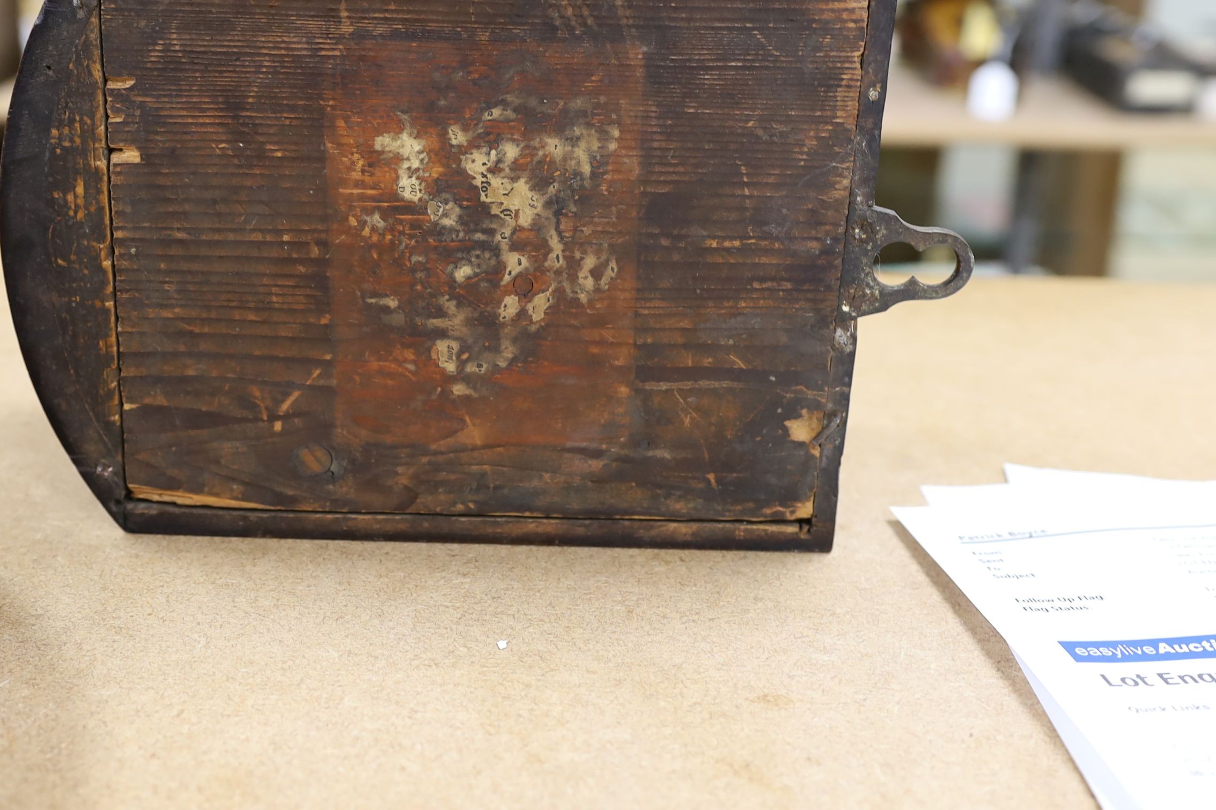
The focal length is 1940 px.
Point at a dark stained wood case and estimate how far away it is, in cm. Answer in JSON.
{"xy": [460, 209], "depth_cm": 76.7}
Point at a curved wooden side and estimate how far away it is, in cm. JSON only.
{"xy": [66, 230], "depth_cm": 77.6}
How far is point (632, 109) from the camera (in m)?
0.76
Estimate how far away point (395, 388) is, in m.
0.79
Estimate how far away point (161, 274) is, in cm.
78.1
